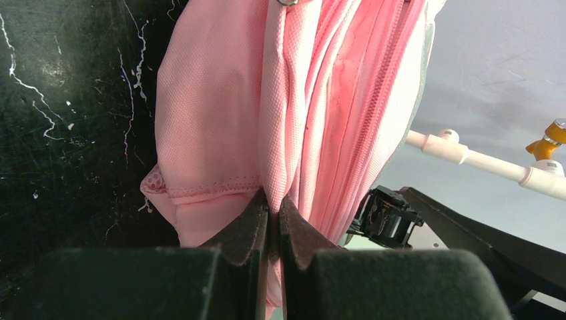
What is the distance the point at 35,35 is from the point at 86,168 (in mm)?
53

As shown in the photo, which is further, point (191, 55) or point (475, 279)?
point (191, 55)

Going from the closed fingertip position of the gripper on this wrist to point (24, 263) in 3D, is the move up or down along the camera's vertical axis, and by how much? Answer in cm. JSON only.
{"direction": "down", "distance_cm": 2.3}

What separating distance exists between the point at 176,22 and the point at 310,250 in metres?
0.119

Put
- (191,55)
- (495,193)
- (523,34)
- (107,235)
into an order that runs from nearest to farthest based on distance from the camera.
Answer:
(191,55)
(107,235)
(523,34)
(495,193)

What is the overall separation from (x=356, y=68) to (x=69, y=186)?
13.5 cm

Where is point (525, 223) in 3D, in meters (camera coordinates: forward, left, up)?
(0.654, -0.569, -0.139)

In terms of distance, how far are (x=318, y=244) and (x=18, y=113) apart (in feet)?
0.350

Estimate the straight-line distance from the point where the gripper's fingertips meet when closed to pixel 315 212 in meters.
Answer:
0.030

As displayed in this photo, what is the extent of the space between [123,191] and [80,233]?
0.025 metres

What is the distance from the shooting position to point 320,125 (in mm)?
136

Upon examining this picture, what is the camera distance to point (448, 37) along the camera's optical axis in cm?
57.5

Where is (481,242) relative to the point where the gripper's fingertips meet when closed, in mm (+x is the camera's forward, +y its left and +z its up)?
(23, -126, -30)

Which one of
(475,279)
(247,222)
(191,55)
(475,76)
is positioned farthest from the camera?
(475,76)

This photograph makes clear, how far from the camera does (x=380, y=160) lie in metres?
0.149

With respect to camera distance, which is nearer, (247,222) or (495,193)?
(247,222)

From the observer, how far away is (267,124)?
10.8 centimetres

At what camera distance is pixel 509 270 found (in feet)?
0.538

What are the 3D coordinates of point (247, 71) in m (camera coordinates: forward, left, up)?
(0.114, 0.012, 0.036)

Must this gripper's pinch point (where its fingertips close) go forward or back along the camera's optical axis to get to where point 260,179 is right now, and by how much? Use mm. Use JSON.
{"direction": "back", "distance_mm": 19}

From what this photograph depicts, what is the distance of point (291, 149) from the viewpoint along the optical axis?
4.48 inches

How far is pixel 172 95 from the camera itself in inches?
4.80

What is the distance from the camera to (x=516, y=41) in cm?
52.5

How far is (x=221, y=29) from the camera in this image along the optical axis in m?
0.115

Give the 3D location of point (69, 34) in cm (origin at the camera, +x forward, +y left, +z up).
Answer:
(9.9, 7.3, 4.5)

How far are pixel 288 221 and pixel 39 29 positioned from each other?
103 mm

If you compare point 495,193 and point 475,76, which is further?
point 495,193
